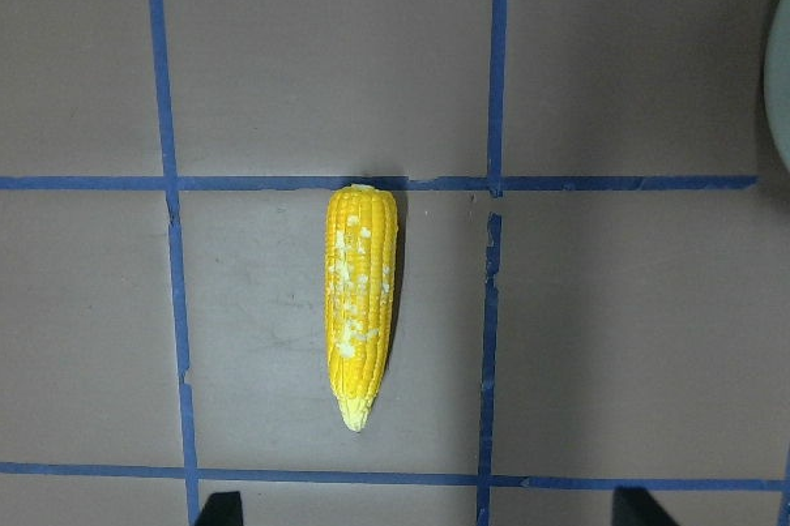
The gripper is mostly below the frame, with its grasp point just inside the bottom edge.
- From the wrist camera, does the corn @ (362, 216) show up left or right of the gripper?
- For the corn @ (362, 216), it's left.
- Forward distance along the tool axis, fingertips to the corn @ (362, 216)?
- Roughly 9.8 in ahead of the tips.
